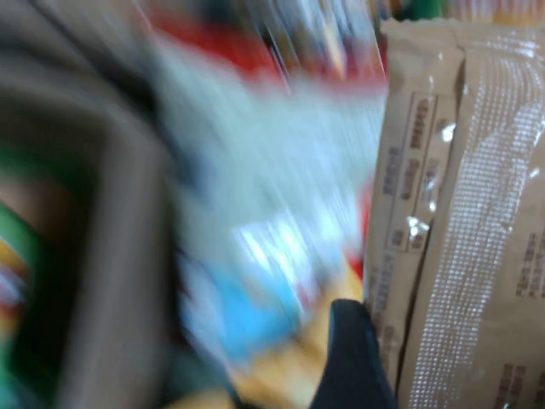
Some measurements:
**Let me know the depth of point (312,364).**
10.0 inches

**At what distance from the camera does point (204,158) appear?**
9.5 inches

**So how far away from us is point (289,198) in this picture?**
9.5 inches

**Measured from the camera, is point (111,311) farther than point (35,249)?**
No

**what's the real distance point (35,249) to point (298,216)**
6.1 inches

